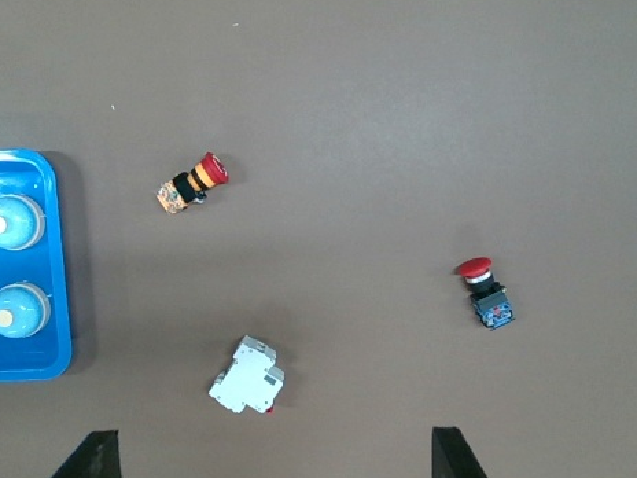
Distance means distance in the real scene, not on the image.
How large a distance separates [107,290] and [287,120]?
11.47 inches

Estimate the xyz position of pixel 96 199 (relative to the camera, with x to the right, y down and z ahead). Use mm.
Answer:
(-258, -45, 612)

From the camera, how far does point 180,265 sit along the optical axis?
62.2cm

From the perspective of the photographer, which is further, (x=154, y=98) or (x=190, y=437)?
(x=190, y=437)

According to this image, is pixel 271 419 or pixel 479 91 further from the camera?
pixel 271 419

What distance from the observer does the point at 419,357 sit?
2.095 feet

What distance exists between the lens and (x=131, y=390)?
63.9cm

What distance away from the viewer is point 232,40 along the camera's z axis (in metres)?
0.593

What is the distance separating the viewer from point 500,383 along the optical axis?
2.111ft

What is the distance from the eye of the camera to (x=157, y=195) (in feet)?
2.009

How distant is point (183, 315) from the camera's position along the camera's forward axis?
24.77 inches

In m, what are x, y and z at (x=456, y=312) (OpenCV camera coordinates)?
(0.164, 0.087, 0.633)

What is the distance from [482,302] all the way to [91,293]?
0.456 metres

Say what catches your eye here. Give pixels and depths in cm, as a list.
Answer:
- bells (10, 224): 57.2 cm

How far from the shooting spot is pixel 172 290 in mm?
626

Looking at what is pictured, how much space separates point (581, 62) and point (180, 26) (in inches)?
17.78

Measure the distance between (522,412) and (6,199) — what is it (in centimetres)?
65.1
